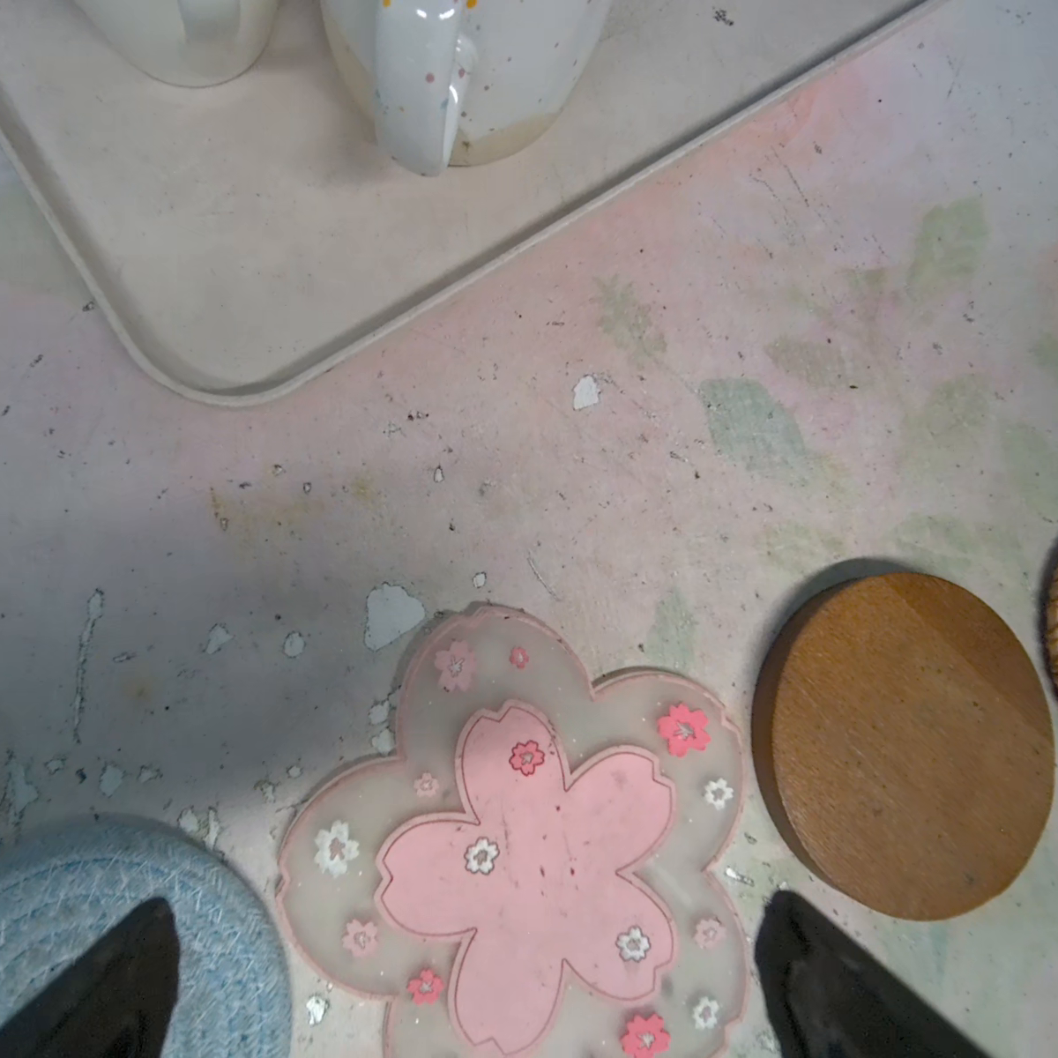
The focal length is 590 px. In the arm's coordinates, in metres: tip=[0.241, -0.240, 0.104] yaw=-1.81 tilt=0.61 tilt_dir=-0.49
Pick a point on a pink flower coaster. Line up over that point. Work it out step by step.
Pink flower coaster: pixel (521, 860)
Spot straight below the gripper: (410, 781)
Gap right in the image ≈ 0.037 m
Gap up in the image ≈ -0.024 m
Image right, in the arm's axes = (cos(yaw), sin(yaw)) = (cos(-1.81), sin(-1.81)) = (-0.237, -0.972)
Image up, in the arm's axes = (-sin(yaw), cos(yaw)) = (0.972, -0.237)
Move = gap right × image right + gap up × image up = 0.037 × (-0.237, -0.972) + (-0.024) × (0.972, -0.237) = (-0.032, -0.030) m
New position = tip + move = (0.241, -0.240) + (-0.032, -0.030) = (0.209, -0.270) m
Length of the move = √((-0.032)² + (-0.030)²) = 0.044 m
Lined up before moving (within 0.02 m)? 0.044 ≥ 0.02, so no
